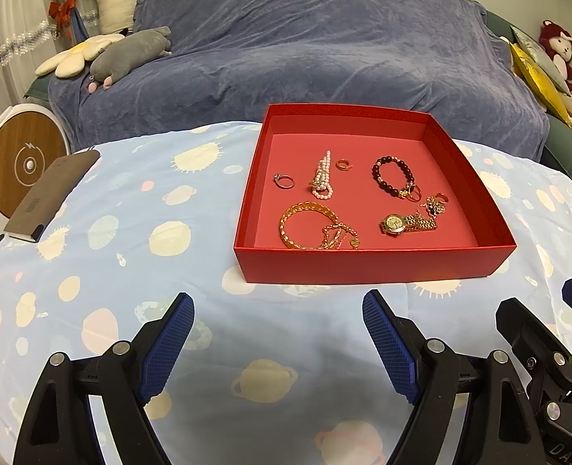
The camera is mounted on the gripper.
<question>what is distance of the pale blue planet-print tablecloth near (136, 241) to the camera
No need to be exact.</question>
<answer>231 millimeters</answer>
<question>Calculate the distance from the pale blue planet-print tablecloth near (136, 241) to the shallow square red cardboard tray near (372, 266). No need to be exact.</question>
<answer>227 millimeters</answer>
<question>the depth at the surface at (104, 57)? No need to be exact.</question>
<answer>661 millimeters</answer>
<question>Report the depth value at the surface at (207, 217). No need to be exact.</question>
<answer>250 millimeters</answer>
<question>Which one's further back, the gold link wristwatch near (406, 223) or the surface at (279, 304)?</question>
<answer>the gold link wristwatch near (406, 223)</answer>
